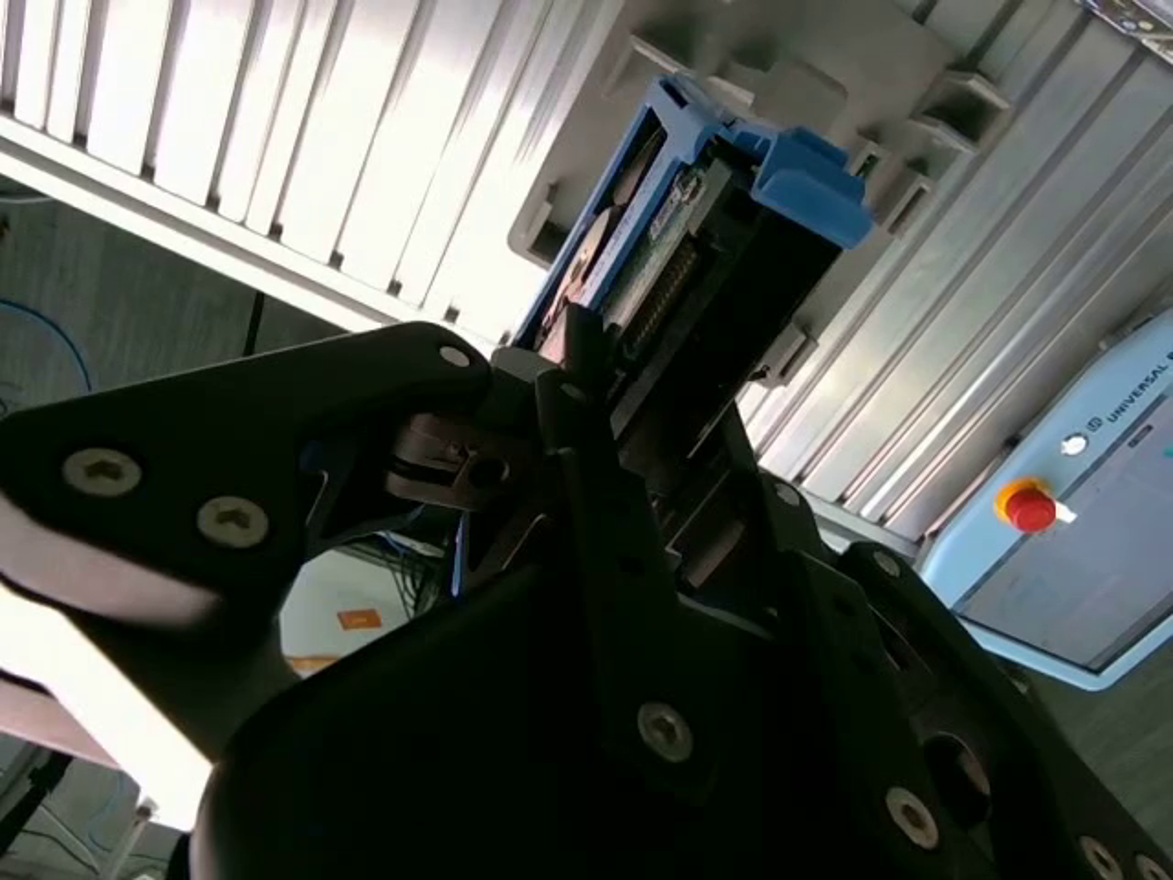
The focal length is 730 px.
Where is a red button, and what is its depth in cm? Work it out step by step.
Position in the image: (1032, 512)
Opposite edges: (1014, 493), (1048, 527)
Span in the image = √((1048 - 1014)² + (527 - 493)²) = 48 px
True span ≈ 3.1 cm
Depth = focal length × true span / span in the image = 730 × 3.1 / 48 = 47.1 cm
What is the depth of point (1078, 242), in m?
0.44
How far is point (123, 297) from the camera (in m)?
1.33
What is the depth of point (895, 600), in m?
0.11
